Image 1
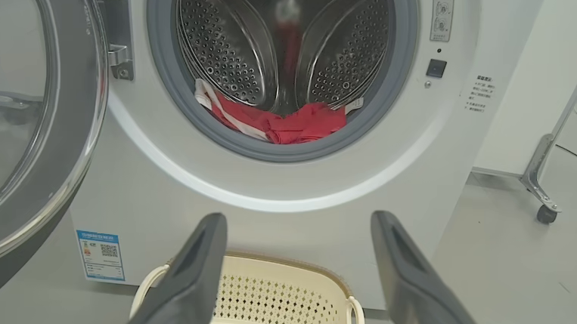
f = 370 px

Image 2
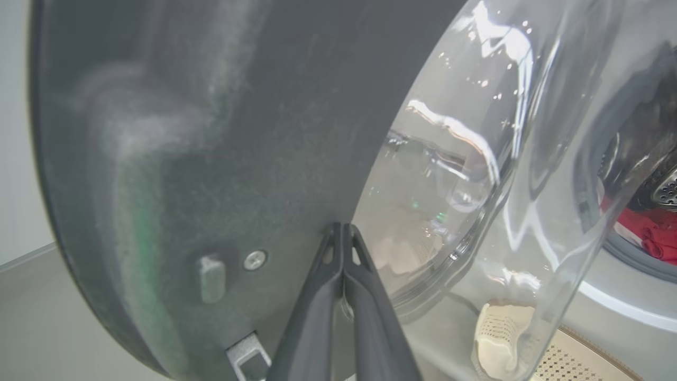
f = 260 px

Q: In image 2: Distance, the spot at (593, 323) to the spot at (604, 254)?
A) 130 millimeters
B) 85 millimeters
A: A) 130 millimeters
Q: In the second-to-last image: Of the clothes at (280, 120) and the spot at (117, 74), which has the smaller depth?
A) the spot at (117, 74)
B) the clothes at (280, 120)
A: A) the spot at (117, 74)
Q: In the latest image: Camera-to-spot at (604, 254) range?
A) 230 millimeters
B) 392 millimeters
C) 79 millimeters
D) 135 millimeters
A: B) 392 millimeters
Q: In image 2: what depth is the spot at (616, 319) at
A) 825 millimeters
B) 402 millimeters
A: B) 402 millimeters
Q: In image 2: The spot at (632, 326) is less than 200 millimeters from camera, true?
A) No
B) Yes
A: A) No
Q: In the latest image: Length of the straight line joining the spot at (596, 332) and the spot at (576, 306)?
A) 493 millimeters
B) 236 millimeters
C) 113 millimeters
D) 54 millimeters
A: D) 54 millimeters
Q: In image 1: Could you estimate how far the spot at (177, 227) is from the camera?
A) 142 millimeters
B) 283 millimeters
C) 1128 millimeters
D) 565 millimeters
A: D) 565 millimeters
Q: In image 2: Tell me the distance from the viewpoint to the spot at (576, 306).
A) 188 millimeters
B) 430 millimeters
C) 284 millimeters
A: B) 430 millimeters
